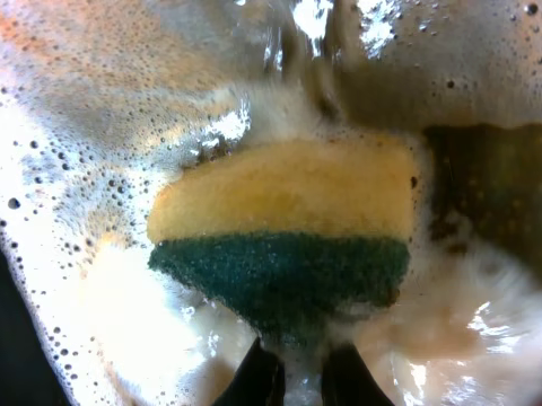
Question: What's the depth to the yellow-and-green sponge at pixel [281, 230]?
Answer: Roughly 2.9 inches.

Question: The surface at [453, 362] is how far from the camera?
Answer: That's 3.5 inches.

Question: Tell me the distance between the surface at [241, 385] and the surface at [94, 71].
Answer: It comes to 2.7 inches.

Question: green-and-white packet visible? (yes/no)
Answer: no

